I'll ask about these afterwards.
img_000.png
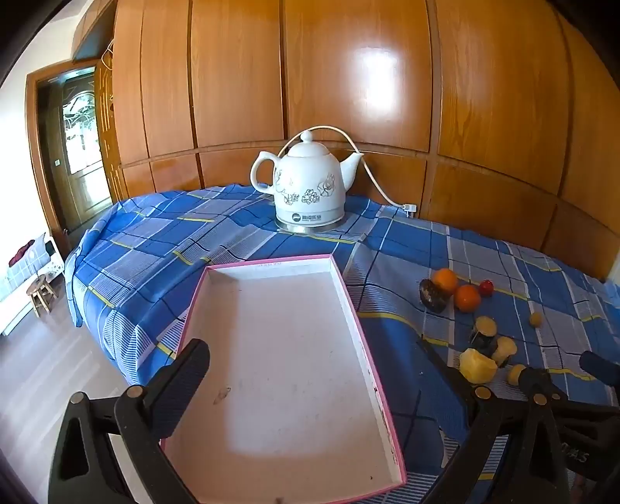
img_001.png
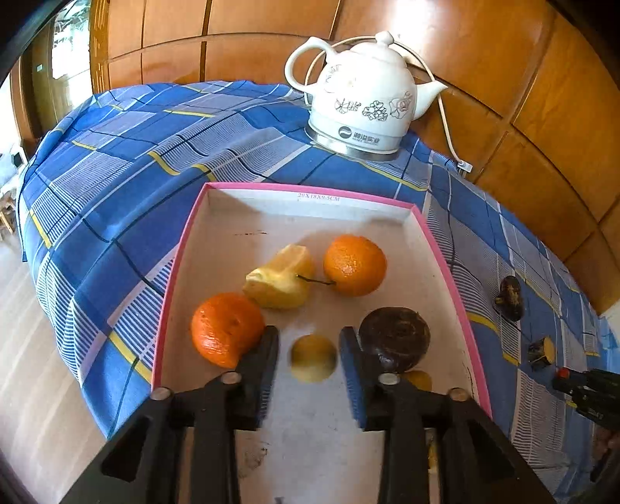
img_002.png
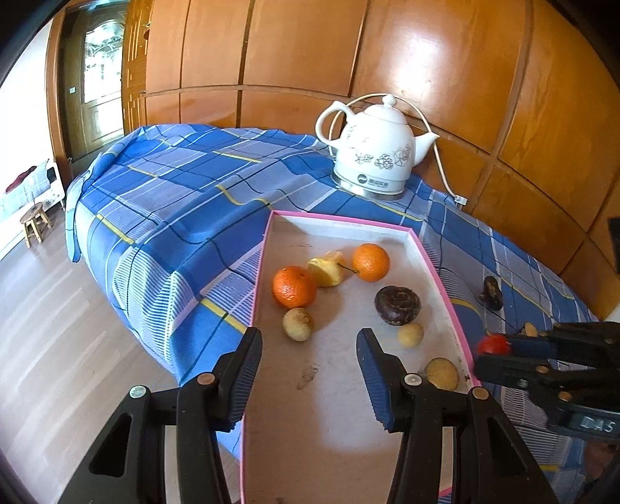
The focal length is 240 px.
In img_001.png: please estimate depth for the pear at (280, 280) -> I'd estimate 12.8 cm.
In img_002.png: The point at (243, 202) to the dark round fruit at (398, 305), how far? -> Best guess: 26.3 cm.
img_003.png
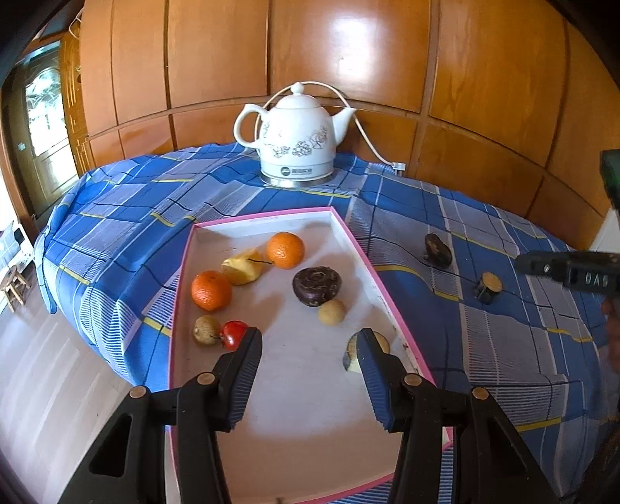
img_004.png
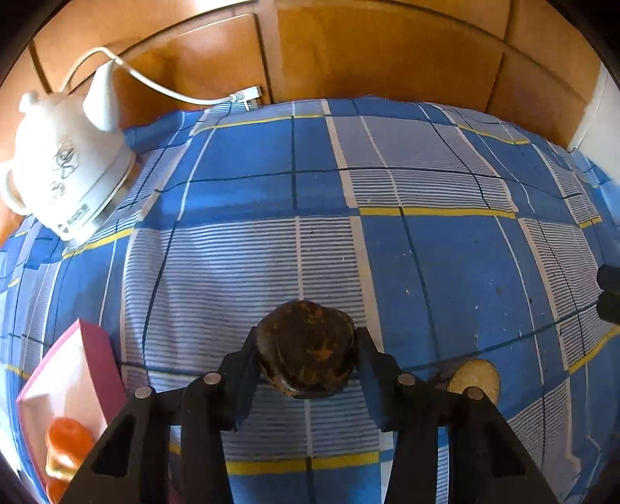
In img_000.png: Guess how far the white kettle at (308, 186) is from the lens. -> It's 41.7 cm away.
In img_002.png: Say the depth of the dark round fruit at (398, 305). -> It's roughly 20.5 cm from the lens.
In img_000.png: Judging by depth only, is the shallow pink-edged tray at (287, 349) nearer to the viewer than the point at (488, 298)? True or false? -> True.
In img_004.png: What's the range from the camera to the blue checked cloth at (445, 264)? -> 14.3 cm.
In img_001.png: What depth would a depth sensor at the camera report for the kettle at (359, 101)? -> The depth is 23.5 cm.
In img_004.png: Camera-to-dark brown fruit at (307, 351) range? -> The camera is 9.4 cm from the dark brown fruit at (307, 351).
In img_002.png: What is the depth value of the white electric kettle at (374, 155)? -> Close to 35.9 cm.
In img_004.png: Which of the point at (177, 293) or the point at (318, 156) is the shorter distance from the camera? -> The closer one is the point at (177, 293).
